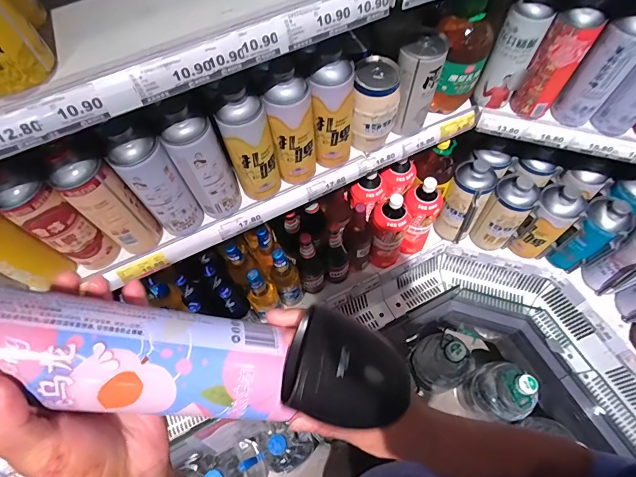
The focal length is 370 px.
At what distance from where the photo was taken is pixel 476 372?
3.799ft

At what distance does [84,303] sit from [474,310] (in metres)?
1.061

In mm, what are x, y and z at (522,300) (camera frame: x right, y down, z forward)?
(608, 183, 1100)

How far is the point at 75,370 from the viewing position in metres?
0.204

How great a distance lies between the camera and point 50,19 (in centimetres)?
44.6

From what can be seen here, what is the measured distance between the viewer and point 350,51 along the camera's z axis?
0.671 meters

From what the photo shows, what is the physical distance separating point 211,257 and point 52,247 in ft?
1.086

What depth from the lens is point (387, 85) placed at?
0.648m

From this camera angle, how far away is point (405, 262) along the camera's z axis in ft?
3.541

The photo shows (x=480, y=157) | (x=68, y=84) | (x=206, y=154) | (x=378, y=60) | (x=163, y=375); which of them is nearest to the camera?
(x=163, y=375)

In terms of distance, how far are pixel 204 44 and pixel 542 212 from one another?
0.845 m

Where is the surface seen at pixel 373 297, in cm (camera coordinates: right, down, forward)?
(16.3, 17.3, 108.9)

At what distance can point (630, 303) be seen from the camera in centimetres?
93.5

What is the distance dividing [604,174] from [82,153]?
1.079 meters

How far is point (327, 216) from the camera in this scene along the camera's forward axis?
99.5 centimetres

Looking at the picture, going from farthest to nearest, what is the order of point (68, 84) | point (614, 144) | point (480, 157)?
point (480, 157) > point (614, 144) > point (68, 84)

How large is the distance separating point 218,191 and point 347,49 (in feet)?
1.143

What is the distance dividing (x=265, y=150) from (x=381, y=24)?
338 millimetres

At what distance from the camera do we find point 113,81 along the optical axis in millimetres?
408

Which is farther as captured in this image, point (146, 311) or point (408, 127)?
point (408, 127)

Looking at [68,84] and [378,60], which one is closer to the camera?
[68,84]

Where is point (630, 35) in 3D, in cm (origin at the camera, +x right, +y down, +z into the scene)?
(50.7, -32.8, 60.0)

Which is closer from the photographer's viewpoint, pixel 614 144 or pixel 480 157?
pixel 614 144
